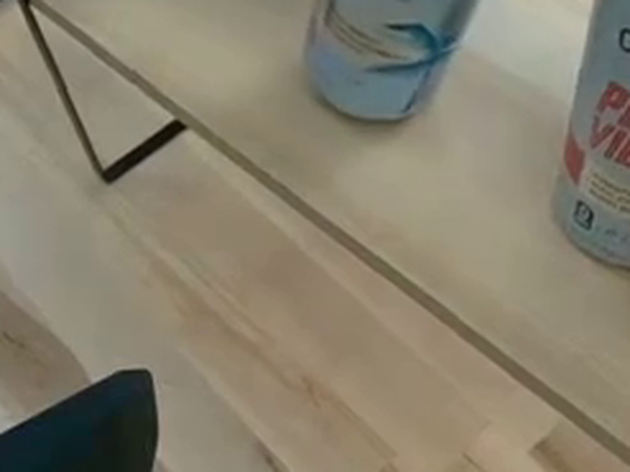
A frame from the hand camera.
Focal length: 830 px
Q1. Report the depth value at the spot at (93, 338).
A1. 467 mm

Q2. Need depth of the spot at (422, 289) from the camera.
A2. 291 mm

Q3. Between the spot at (292, 361) and the spot at (98, 197), which is further from where the shot was taken?
A3. the spot at (98, 197)

Q4. Which lies at a shorter distance from the camera: the spot at (289, 57) or the spot at (610, 368)?
A4. the spot at (610, 368)

Q5. Can you tell if the spot at (302, 366) is more than 800 mm away from the camera? (yes/no)
A5. no

Q6. Tell me how far it is between the spot at (292, 361) and the spot at (93, 338).
A6. 112 mm

Q7. How far is it from the spot at (422, 289) over to the spot at (302, 366)?
A7. 165 mm

